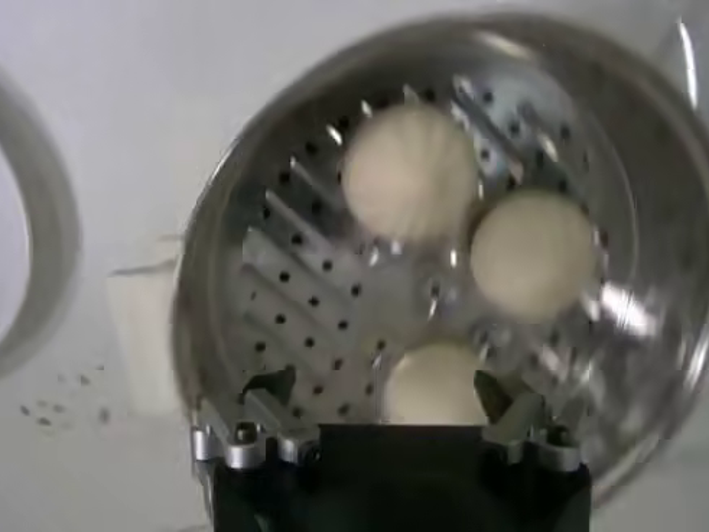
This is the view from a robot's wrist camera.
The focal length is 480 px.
(1) What distance separates the spot at x=273, y=206 from the camera, in meters? Round it.
Solution: 0.28 meters.
(2) Measure the straight-line distance from the spot at x=387, y=135 to the spot at x=677, y=499. (in meters) Round it.
Solution: 0.55 meters.
(3) What's the distance from my viewpoint to the spot at x=472, y=448, in meters? Round it.
Solution: 0.16 meters.
(4) Find the depth of the spot at x=677, y=499. (in meters) Round it.
Solution: 0.53 meters.
(5) distance from camera to the spot at x=311, y=282, in meters? Round it.
Solution: 0.30 meters.
(6) Okay, the spot at x=387, y=135 versus the spot at x=379, y=440: which one's closer to the camera?
Solution: The spot at x=379, y=440.
(7) Could you estimate how far the spot at x=319, y=380 is from the camera, in meters? Round it.
Solution: 0.32 meters.
